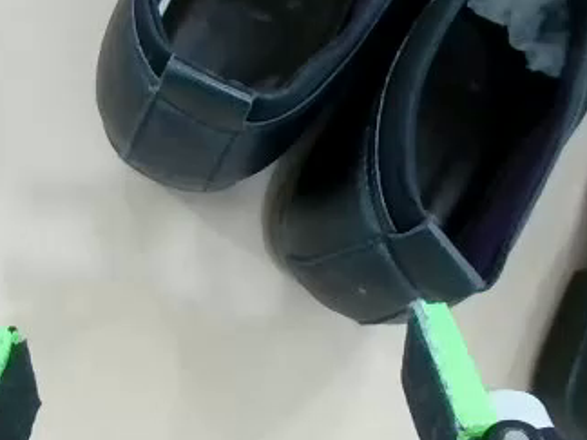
Operator: Between pixel (557, 53) and pixel (499, 382), what's closest to the camera?
Robot: pixel (557, 53)
Operator: What's the camera's distance to pixel (104, 247), in centimeters?
Robot: 24.3
Operator: Distance from pixel (325, 296) to pixel (557, 53), in centimeters?
Robot: 12.8
Operator: distance from camera to pixel (325, 296), in centimeters?
Robot: 21.7
Operator: Can you tell me which is farther away, pixel (586, 301) or pixel (314, 285)?
Robot: pixel (586, 301)
Operator: Need depth of pixel (120, 209) from the camera. In centimeters, please.
Robot: 24.5
